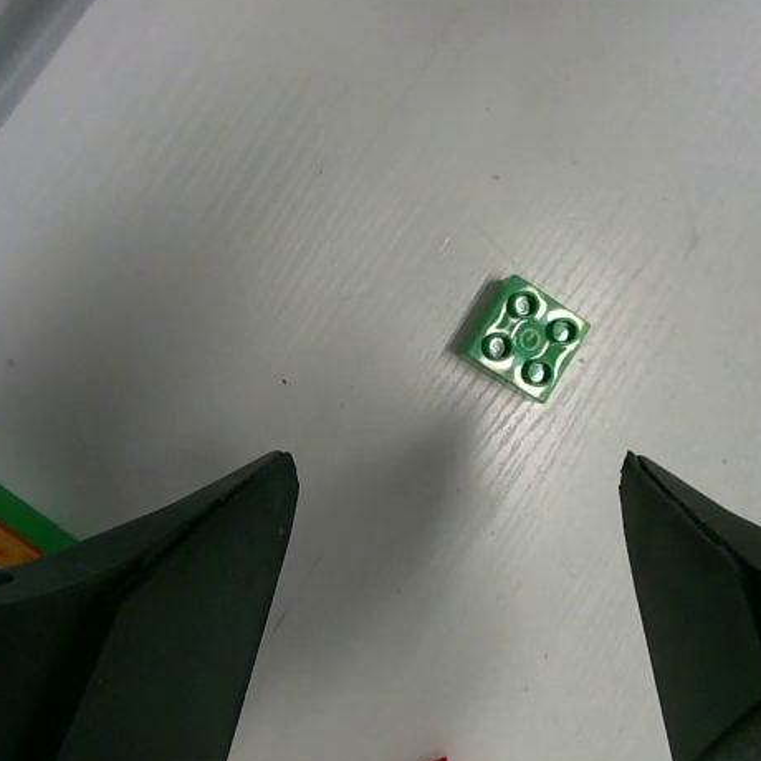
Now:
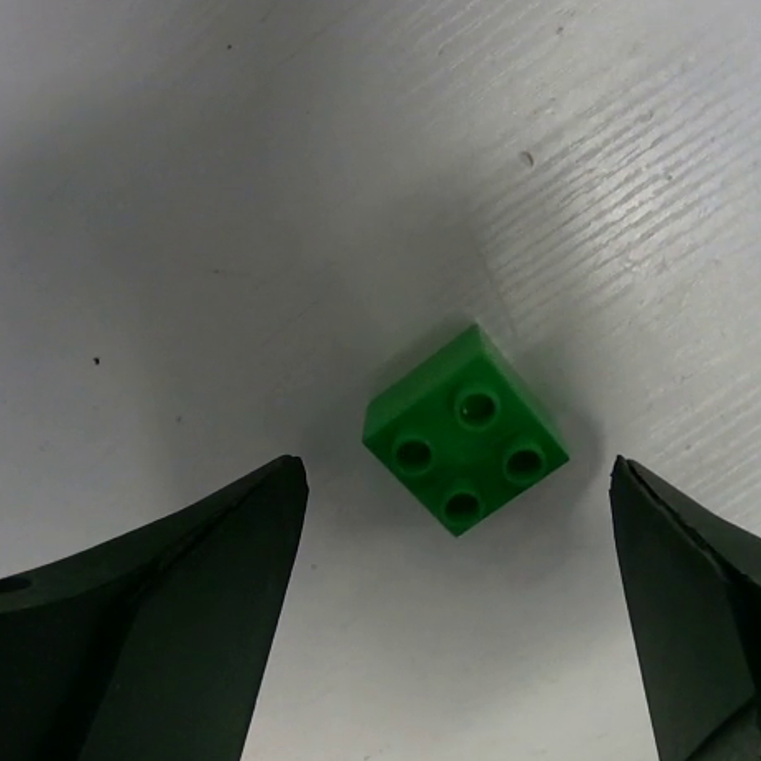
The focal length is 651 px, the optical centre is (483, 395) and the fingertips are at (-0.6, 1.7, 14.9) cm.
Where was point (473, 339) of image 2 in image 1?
[509, 280]
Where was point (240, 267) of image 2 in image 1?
[357, 293]
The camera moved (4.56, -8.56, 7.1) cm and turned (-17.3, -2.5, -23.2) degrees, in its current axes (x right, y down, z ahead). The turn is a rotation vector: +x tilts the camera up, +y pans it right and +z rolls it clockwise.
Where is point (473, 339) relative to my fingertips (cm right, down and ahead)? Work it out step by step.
Same point in image 1: (509, 280)
Lens distortion: small
Corrected for the turn = (509, 280) rotated by (17.3, 2.5, 23.2) degrees = (631, 93)
Shift in y = 93 − 339 = -246 px
Pixels from centre = 93 − 395 = -302 px
Depth = (focal length × move down − pixels from centre × move ahead) ÷ shift = (651 × (-8.56) − (-302) × 7.1) ÷ (-246) = (-5572.56 − (-2144.2)) ÷ (-246) = -3428.36 ÷ (-246) = 13.9 cm
Right of the camera = (x − centre x) × depth ÷ focal length = (473 − 483) × 13.9 ÷ 651 = -0.2 cm
Down from the camera = (y − centre y) × depth ÷ focal length = (339 − 395) × 13.9 ÷ 651 = -1.2 cm
Offset = (right, down, depth) − fingertips = (-0.2, -1.2, 13.9) − (-0.6, 1.7, 14.9) = (0.4, -2.9, -1.0) cm
Would the fingertips close on that exact spot? no
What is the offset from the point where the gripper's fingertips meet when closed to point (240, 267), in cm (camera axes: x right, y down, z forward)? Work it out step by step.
Same point in image 1: (357, 293)
Lens distortion: small
Corrected for the turn = (357, 293) rotated by (17.3, 2.5, 23.2) degrees = (471, 39)
Shift in x = 471 − 240 = 231 px
Pixels from centre = 471 − 483 = -12 px
Depth = (focal length × move right − pixels from centre × move ahead) ÷ shift = (651 × 4.56 − (-12) × 7.1) ÷ 231 = (2968.56 − (-85.2)) ÷ 231 = 3053.76 ÷ 231 = 13.2 cm
Right of the camera = (x − centre x) × depth ÷ focal length = (240 − 483) × 13.2 ÷ 651 = -4.9 cm
Down from the camera = (y − centre y) × depth ÷ focal length = (267 − 395) × 13.2 ÷ 651 = -2.6 cm
Offset = (right, down, depth) − fingertips = (-4.9, -2.6, 13.2) − (-0.6, 1.7, 14.9) = (-4.3, -4.3, -1.7) cm
Would the fingertips close on that exact spot? no
